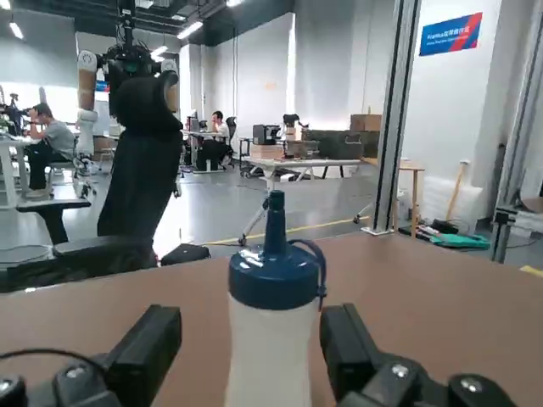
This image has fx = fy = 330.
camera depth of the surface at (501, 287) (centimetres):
51.8
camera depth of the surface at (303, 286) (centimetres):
17.5
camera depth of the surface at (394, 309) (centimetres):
44.5
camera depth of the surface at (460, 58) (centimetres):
310.6
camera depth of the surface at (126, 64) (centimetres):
168.4
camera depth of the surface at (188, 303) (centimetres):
44.2
